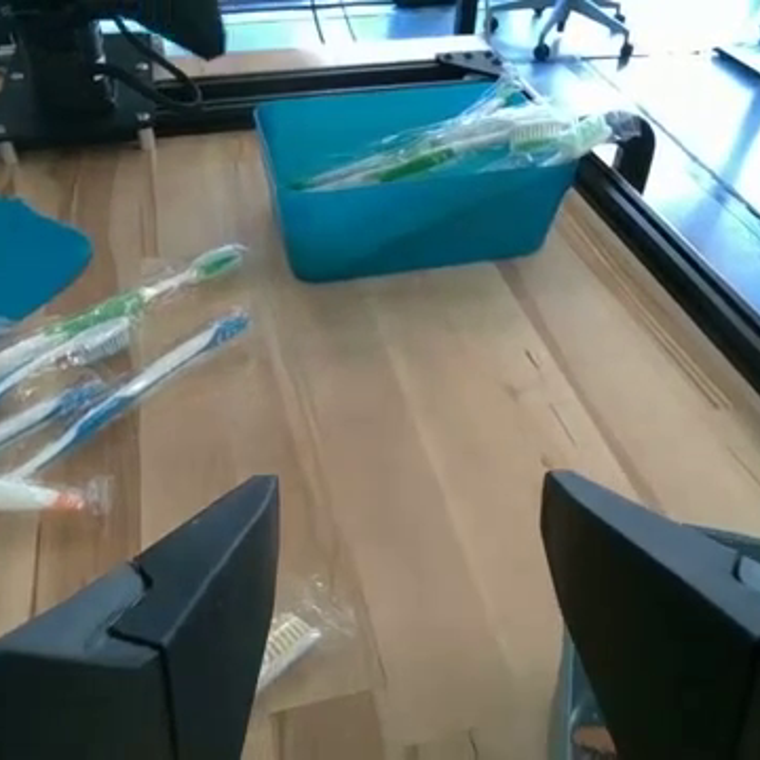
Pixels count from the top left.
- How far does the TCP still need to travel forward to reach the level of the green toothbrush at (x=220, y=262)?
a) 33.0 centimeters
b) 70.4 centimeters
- a)
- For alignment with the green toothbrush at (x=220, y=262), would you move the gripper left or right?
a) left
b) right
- a)
